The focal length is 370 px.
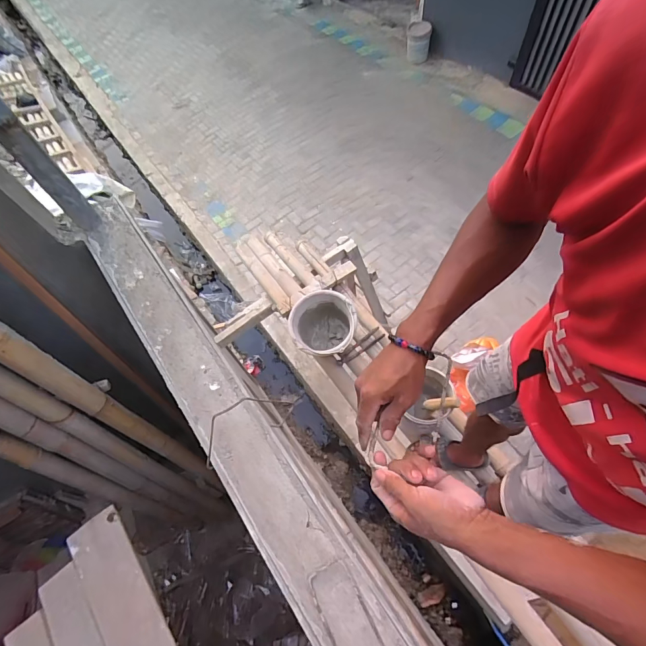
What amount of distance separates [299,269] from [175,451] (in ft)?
3.047

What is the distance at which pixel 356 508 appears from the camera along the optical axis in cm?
255.2

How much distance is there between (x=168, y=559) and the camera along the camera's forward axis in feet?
6.680

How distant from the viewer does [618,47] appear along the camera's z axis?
0.192 metres

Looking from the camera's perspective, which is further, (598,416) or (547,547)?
(547,547)

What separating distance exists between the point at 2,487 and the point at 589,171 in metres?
2.439

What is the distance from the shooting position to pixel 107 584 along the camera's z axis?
3.174 feet

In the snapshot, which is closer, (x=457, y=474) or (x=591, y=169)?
(x=591, y=169)

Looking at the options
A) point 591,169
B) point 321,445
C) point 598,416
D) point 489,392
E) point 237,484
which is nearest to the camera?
point 591,169

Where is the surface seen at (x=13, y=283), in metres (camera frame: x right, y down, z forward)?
(-0.882, -0.113, 1.059)

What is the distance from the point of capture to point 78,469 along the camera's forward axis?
1394 mm

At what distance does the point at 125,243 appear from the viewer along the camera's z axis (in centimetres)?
110.7

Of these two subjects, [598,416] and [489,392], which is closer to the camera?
[598,416]

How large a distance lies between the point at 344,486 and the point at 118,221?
225.5cm

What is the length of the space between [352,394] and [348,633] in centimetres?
75.2

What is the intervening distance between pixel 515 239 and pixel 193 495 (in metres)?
1.867

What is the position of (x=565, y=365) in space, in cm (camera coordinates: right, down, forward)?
(21.6, 3.8, 33.0)

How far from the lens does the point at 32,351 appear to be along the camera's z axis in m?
1.032

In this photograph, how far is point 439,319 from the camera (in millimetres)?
435

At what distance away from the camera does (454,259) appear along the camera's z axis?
1.469 ft

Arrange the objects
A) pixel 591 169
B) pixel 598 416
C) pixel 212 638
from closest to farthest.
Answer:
pixel 591 169
pixel 598 416
pixel 212 638

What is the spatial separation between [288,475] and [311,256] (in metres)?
1.036

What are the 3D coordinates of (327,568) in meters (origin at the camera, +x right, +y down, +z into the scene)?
(0.009, 0.460, 0.695)
